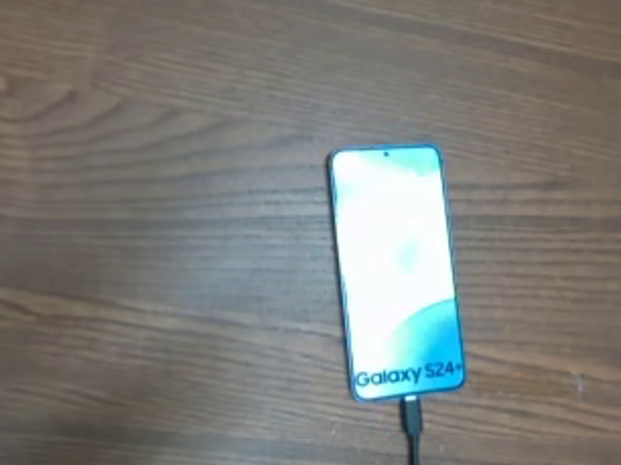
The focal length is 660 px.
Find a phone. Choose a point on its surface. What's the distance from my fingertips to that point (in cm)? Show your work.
Where the fingertips would meet: pixel (305, 452), depth ≈ 9.5 cm
Phone: pixel (384, 177), depth ≈ 42.1 cm
Forward = object depth - fingertip depth = 42.1 - 9.5 = 32.6 cm
Right of the fingertips ≈ 4.7 cm
Down from the fingertips ≈ -6.0 cm
Straight-line distance = √(forward² + right² + down²) = √(32.6² + 4.7² + (-6.0)²) = 33.5 cm
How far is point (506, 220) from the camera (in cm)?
44.6
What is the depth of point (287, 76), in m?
0.426
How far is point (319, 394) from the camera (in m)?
0.406
